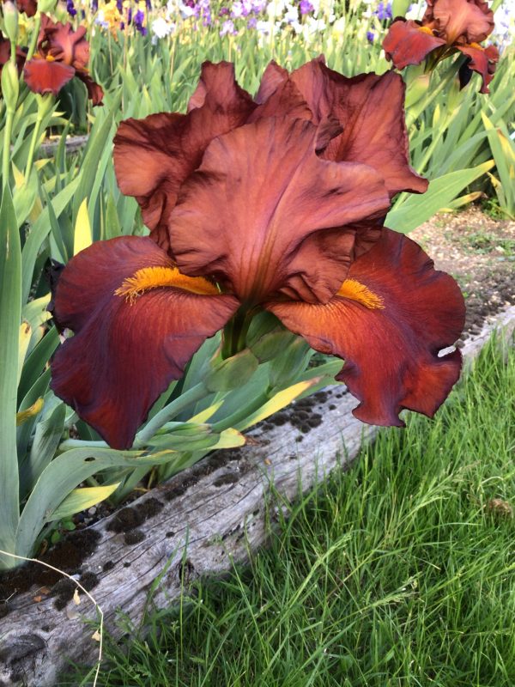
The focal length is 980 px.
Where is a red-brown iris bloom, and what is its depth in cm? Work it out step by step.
Position in the image: (261, 249)
Edge pixels: (55, 318), (426, 187)
Size in the image = √((426 - 55)² + (318 - 187)²) = 393 px
Real size ≈ 14.3 cm
Distance from the camera = focal length × real size / size in the image = 980 × 14.3 / 393 = 35.7 cm
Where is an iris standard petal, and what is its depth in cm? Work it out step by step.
Position in the image: (273, 212)
Edge pixels: (170, 229), (386, 193)
Size in the image = √((386 - 170)² + (229 - 193)²) = 219 px
Real size ≈ 7.8 cm
Distance from the camera = focal length × real size / size in the image = 980 × 7.8 / 219 = 34.9 cm
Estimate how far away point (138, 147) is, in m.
0.362
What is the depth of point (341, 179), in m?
0.345
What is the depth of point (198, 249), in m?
0.352
